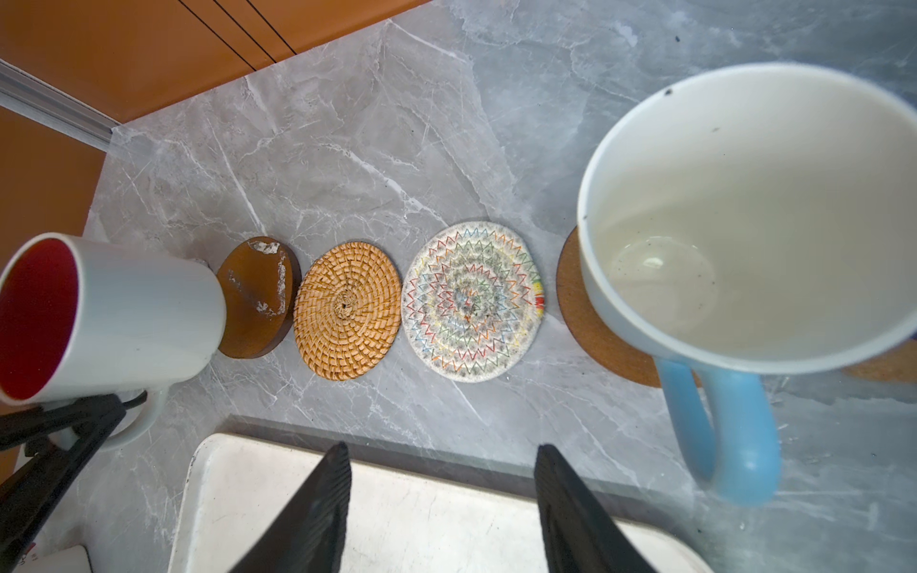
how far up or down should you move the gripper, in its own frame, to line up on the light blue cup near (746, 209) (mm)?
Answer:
52 up
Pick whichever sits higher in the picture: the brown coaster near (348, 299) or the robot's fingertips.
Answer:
the brown coaster near (348, 299)
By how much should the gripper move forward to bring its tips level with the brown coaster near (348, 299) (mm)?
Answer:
169
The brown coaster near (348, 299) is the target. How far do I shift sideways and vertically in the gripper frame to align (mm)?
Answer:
78 to the left, then 48 down
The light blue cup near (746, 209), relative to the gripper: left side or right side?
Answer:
right
